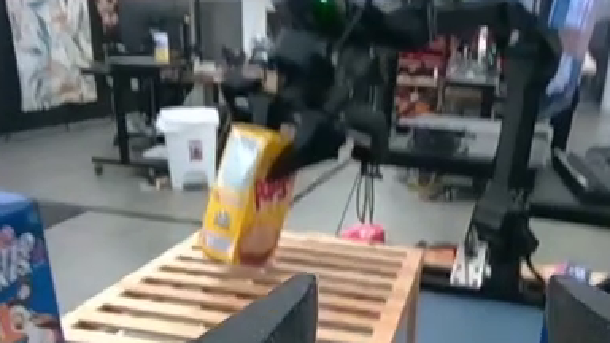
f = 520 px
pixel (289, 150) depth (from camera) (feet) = 1.6
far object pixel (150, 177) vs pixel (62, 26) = pixel (62, 26)
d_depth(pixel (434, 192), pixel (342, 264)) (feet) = 10.6
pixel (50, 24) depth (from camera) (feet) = 18.9
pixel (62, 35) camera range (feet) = 19.3
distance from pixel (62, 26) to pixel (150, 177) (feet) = 7.8
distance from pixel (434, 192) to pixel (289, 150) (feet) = 11.2
